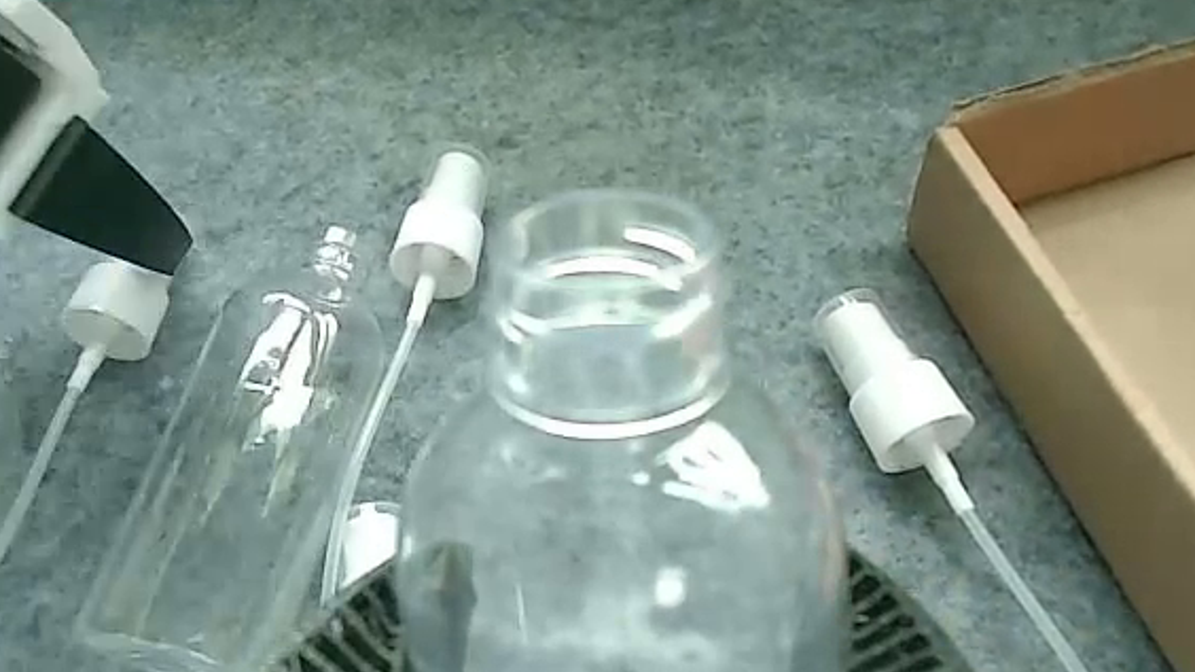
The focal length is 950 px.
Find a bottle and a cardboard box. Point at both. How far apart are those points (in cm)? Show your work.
Bottle: pixel (210, 575), depth ≈ 22.8 cm
Cardboard box: pixel (1066, 217), depth ≈ 25.5 cm
Offset in the image plane ≈ 23.5 cm
Depth offset = 25.5 − 22.8 = 2.7 cm
Total distance = √(offset in the image plane² + depth offset²) = √(23.5² + 2.7²) = 23.7 cm
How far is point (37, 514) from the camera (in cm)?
23.9
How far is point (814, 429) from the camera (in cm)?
23.3
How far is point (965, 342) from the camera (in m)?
0.241
